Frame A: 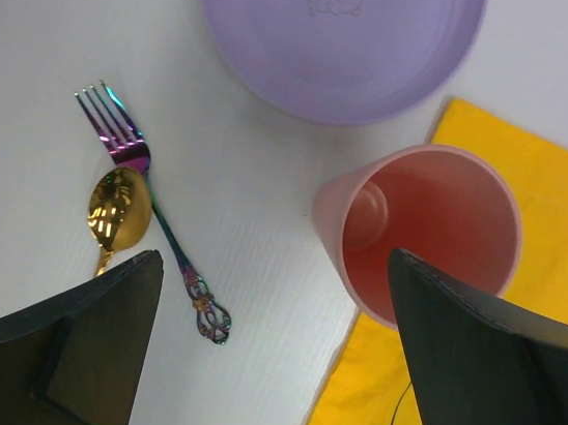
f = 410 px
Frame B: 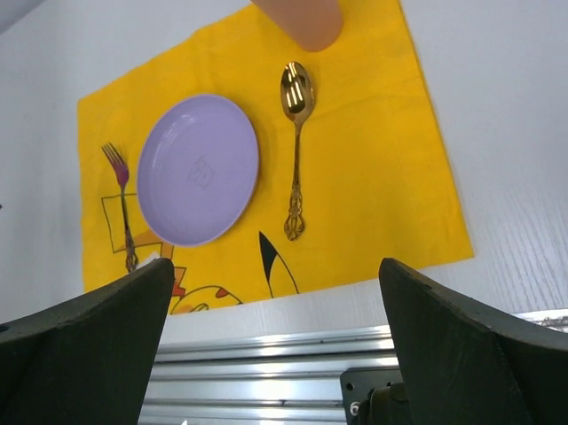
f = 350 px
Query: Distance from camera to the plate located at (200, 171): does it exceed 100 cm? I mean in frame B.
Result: no
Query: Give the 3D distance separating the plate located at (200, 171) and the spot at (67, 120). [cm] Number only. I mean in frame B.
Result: 34.2
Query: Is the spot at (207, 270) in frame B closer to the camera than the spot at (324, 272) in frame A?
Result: no
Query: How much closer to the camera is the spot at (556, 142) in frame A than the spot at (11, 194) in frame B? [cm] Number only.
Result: 36.3
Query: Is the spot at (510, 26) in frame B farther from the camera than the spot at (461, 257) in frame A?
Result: yes
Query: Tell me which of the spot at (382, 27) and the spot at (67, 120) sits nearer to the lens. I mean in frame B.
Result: spot at (382, 27)
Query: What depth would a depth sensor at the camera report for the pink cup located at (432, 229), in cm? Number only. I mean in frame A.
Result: 25.5
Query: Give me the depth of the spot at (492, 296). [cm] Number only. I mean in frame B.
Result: 30.5
